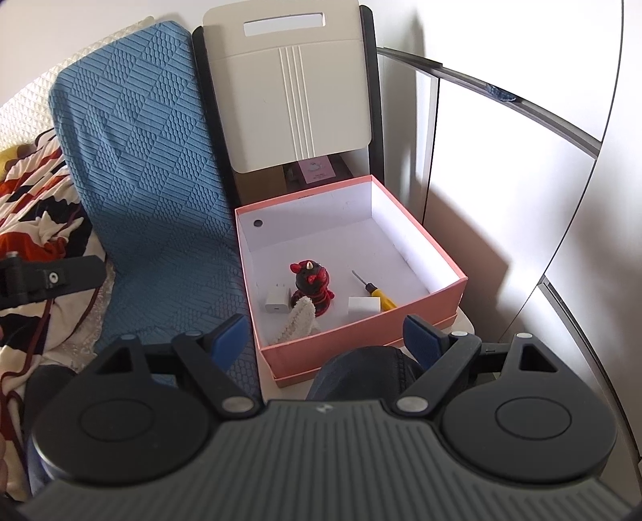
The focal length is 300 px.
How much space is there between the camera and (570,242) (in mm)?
296

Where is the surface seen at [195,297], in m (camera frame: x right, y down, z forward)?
(-0.258, 0.089, 0.537)

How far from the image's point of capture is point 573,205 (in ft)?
0.921

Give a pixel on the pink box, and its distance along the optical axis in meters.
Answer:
(361, 321), 0.337 meters

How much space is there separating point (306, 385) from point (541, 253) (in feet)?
1.287

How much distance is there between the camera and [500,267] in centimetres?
45.8

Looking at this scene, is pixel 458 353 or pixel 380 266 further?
pixel 380 266

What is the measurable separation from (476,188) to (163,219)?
627 millimetres

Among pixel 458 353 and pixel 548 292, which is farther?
pixel 548 292

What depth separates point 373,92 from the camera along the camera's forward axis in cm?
52.2

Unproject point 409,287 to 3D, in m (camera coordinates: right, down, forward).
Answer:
(0.140, 0.061, 0.489)

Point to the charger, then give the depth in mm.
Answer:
[277, 299], 485 mm

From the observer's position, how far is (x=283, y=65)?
17.98 inches

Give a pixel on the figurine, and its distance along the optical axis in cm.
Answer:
(311, 287), 45.1 cm

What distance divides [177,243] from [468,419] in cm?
66.6

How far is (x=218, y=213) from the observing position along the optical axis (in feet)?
1.900

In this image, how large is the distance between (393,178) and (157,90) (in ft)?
2.045

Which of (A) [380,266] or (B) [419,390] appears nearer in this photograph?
(B) [419,390]

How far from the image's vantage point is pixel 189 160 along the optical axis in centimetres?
50.8

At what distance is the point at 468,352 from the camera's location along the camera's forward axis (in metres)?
0.076
